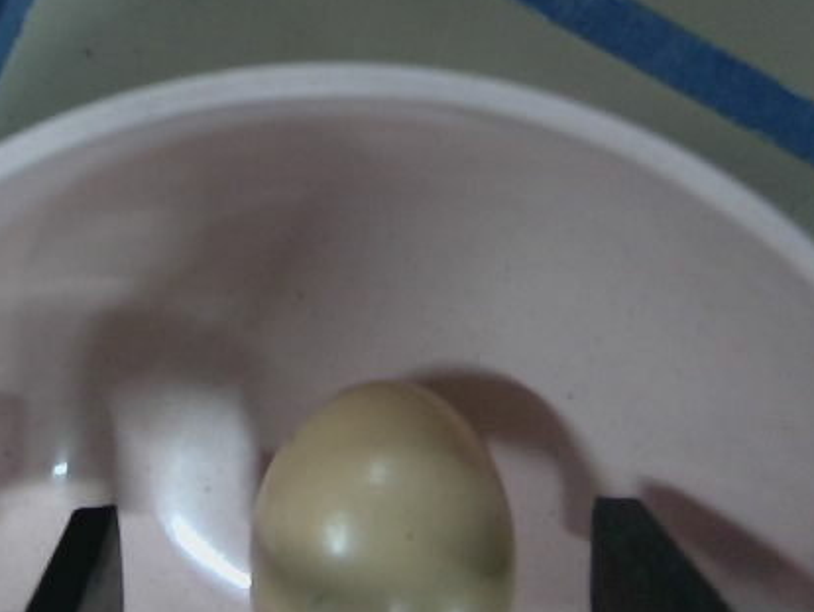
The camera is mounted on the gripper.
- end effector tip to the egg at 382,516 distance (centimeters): 3.0
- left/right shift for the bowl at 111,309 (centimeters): 4.1 to the left
